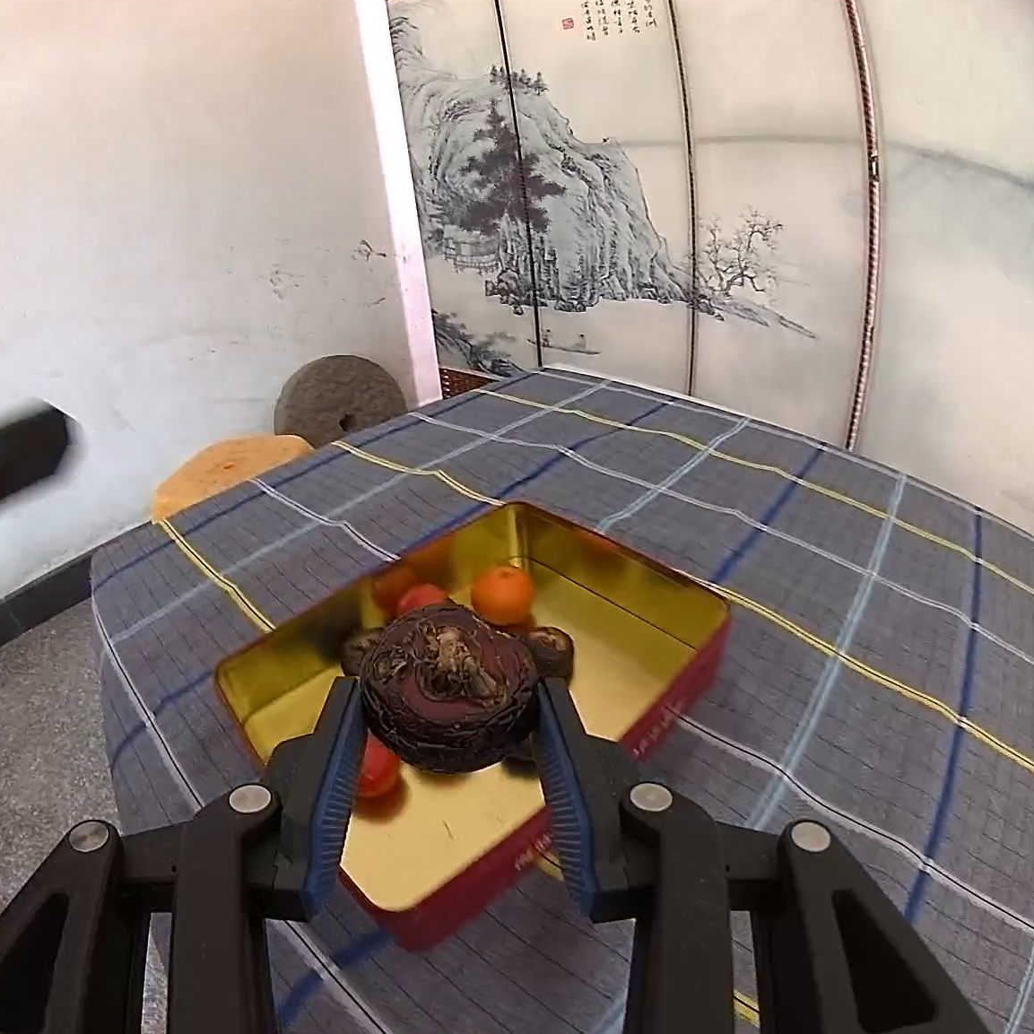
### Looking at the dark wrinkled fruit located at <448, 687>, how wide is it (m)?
Approximately 0.038 meters.

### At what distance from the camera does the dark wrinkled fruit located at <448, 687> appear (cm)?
That's 11.0 centimeters.

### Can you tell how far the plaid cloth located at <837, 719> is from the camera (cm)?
I'd estimate 24.9 centimeters.

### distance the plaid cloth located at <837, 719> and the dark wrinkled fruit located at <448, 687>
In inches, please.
The distance is about 10.7 inches.

